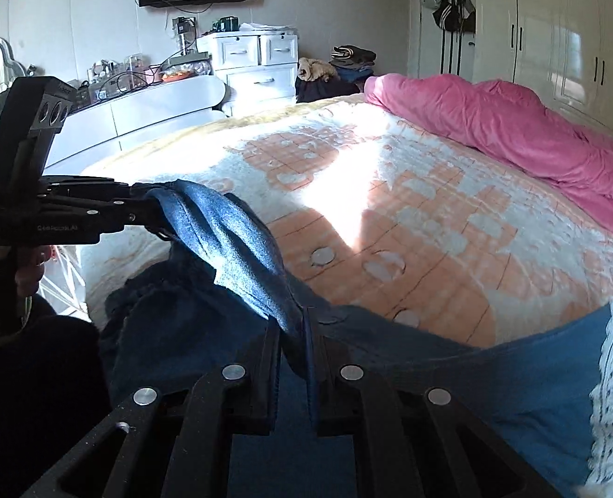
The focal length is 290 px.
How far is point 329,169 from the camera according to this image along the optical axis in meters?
0.480

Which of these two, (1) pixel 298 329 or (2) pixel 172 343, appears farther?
(2) pixel 172 343

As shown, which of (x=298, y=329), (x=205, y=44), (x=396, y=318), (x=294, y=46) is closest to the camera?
(x=298, y=329)

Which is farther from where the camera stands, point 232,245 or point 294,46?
point 294,46

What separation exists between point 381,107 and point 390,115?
10.68 inches

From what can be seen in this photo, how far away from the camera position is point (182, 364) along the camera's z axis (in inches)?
7.39

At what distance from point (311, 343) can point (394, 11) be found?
11.633ft

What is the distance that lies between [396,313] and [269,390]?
0.672ft

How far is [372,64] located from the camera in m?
2.066

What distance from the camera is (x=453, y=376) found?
17.2 cm

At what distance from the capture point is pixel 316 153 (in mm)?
535

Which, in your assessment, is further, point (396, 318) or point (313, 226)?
point (313, 226)

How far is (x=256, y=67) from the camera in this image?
139.5 centimetres

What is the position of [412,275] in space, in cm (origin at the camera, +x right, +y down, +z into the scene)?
(11.3, 2.8, 29.0)

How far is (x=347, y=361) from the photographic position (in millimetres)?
85

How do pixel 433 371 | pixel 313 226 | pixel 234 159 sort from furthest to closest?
1. pixel 234 159
2. pixel 313 226
3. pixel 433 371

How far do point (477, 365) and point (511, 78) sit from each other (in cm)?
272.8

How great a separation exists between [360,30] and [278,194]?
105.92 inches

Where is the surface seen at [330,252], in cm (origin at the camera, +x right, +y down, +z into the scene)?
(2.6, 0.4, 31.7)

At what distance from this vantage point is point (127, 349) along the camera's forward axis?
0.187 meters

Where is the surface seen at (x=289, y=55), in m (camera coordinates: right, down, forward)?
(-0.088, -1.197, 1.471)

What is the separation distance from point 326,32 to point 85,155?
2.062m

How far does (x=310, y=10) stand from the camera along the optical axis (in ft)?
5.537
